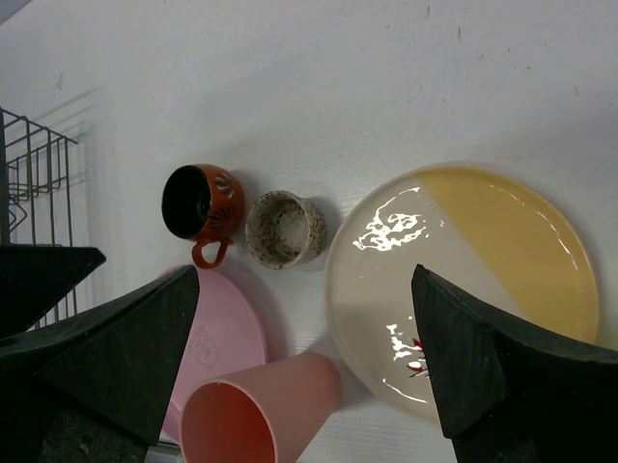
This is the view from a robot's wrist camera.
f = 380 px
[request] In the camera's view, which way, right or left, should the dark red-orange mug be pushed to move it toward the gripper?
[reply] Right
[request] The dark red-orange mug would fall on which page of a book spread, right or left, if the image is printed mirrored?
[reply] Right
